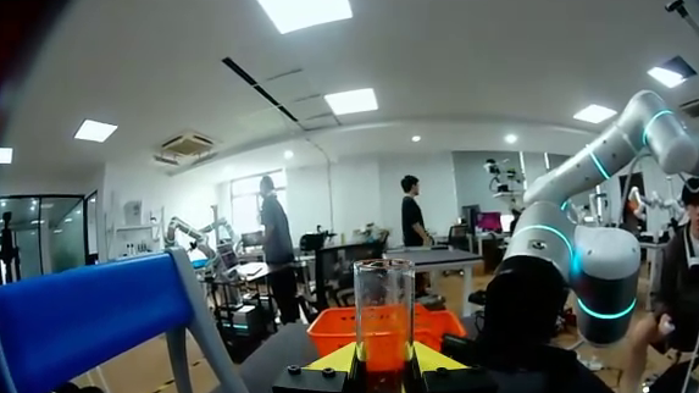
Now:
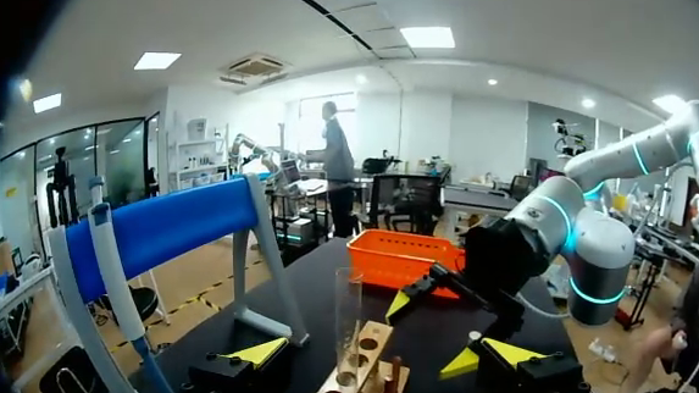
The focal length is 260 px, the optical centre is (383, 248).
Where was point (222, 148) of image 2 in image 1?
[159, 234]
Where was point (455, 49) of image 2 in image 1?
[378, 110]
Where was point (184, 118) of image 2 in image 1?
[121, 200]
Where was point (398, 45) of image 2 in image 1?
[323, 114]
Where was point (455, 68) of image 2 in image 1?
[379, 131]
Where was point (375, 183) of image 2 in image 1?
[317, 259]
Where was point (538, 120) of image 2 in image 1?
[464, 168]
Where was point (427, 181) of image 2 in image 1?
[366, 249]
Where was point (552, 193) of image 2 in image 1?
[541, 220]
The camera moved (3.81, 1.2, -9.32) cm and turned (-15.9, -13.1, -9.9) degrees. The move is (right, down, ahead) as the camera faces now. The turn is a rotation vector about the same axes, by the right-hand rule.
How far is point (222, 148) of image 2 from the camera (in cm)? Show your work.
In image 1: (159, 234)
Lens distortion: too large to triangulate
Depth ~ 398.0 cm
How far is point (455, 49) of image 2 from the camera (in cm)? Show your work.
In image 1: (378, 110)
Lens distortion: too large to triangulate
Depth ~ 262.0 cm
